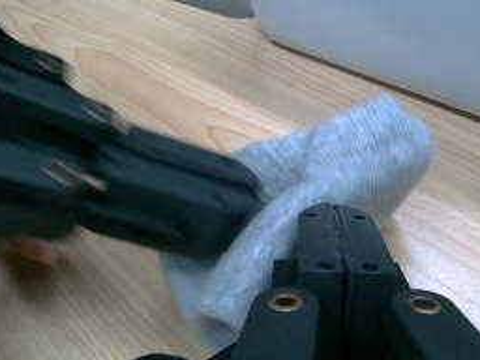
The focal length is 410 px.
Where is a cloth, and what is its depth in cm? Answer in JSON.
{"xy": [351, 164], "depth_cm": 9.4}
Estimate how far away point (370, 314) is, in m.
0.074
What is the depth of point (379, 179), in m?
0.096
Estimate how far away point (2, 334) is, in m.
0.144
